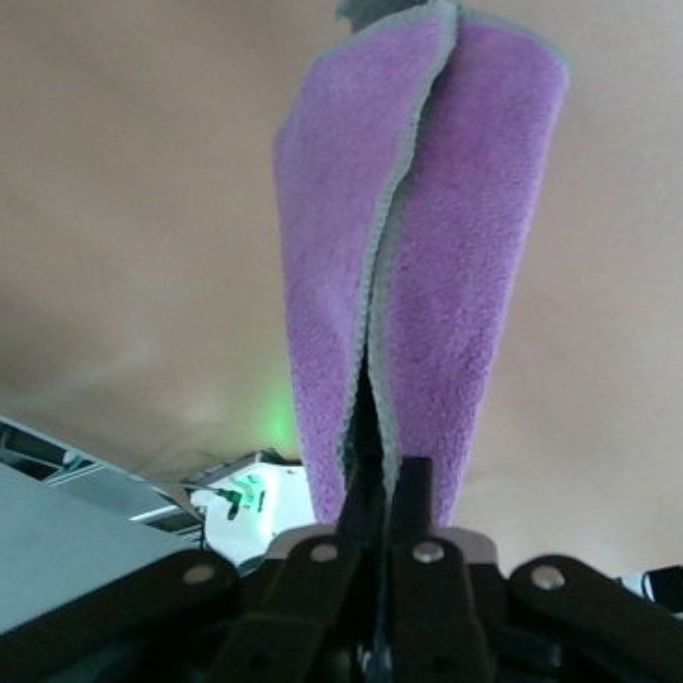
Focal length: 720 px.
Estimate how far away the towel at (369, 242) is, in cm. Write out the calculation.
Physical size: about 7.0 cm
Edges: (281, 219), (514, 280)
Apparent size = sqrt((514 - 281)^2 + (280 - 219)^2) = 241 px
Depth = focal length * physical size / apparent size = 720 * 7.0 / 241 = 20.9 cm
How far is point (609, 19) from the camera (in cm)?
45.5
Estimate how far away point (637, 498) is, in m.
1.051
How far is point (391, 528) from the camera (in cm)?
13.1
